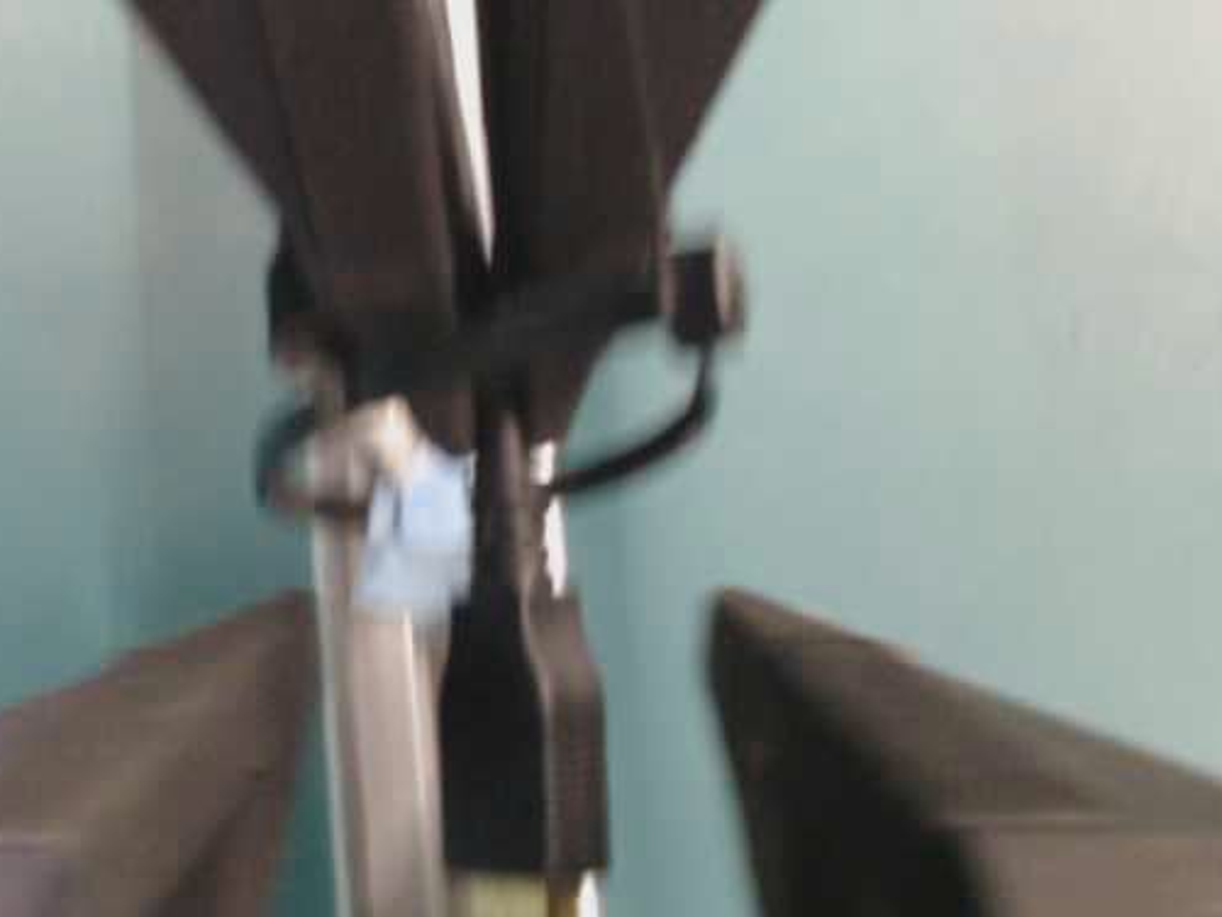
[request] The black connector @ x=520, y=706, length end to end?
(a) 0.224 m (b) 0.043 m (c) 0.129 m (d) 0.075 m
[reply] b
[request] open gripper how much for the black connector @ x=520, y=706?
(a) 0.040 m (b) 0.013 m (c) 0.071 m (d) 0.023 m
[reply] b
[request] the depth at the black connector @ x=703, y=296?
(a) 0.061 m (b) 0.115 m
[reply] b
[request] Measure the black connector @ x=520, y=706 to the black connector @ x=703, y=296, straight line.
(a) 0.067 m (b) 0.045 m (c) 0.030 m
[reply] b
